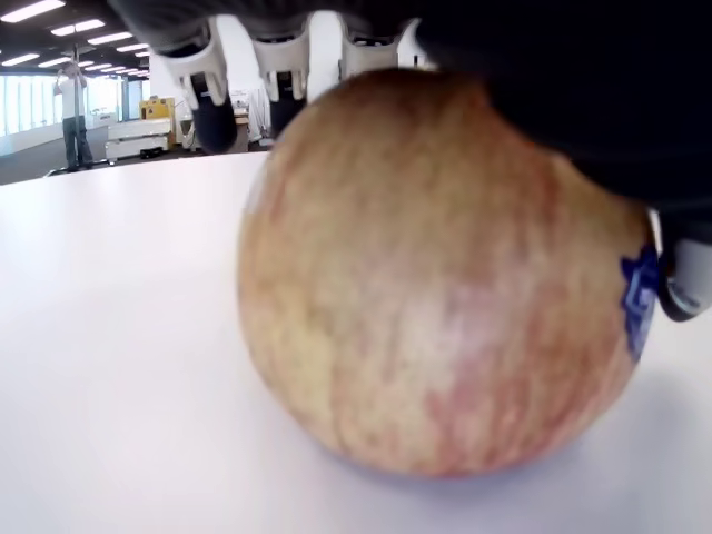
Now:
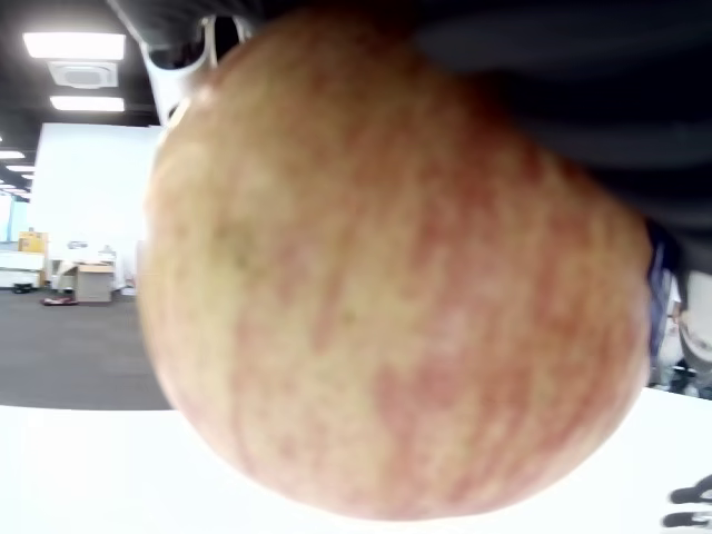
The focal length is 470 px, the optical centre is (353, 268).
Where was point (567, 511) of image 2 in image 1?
out of view
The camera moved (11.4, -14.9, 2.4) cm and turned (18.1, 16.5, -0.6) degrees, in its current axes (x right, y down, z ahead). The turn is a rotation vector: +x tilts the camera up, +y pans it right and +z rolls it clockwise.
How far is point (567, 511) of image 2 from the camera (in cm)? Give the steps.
In image 1: out of view, so can't triangulate
Depth by eye ≈ 32.9 cm
